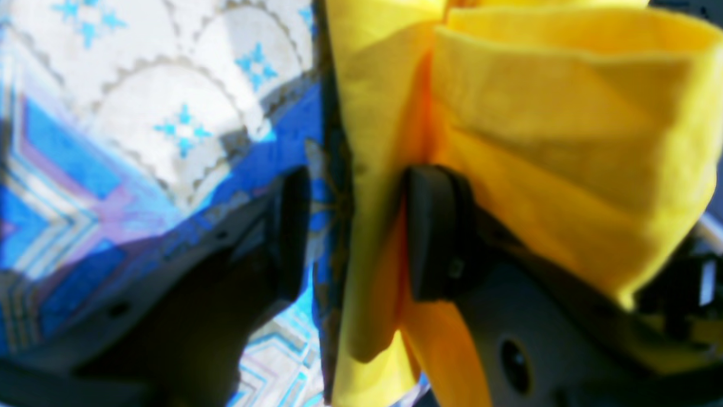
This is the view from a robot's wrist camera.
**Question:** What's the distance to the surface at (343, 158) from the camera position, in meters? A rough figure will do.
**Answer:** 0.13 meters or so.

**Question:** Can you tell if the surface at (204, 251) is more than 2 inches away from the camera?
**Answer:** yes

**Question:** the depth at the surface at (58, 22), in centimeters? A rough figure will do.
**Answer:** Its depth is about 6 centimeters.

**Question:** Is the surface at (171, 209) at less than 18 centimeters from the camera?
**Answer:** yes

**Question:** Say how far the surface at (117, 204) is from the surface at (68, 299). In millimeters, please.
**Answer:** Best guess: 23 millimeters.

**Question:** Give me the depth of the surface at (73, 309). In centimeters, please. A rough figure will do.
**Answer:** Approximately 7 centimeters.

